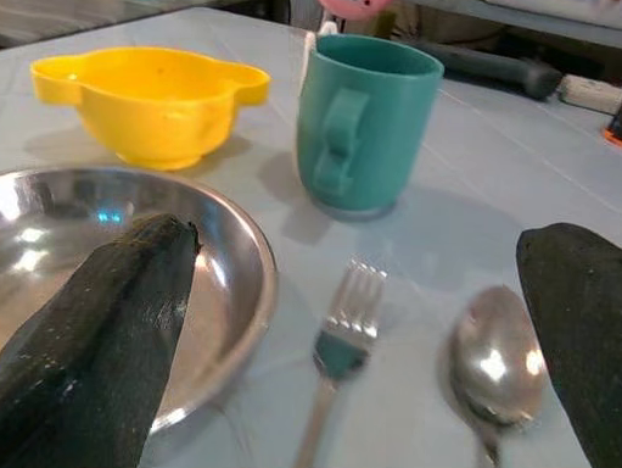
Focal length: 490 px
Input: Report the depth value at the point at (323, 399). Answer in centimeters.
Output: 19.7 centimeters
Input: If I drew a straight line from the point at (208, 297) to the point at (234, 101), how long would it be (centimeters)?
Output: 14.3 centimeters
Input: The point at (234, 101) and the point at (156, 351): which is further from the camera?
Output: The point at (234, 101)
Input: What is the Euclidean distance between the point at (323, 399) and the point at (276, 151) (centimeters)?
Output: 21.7 centimeters
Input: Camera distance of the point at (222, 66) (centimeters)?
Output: 35.3 centimeters
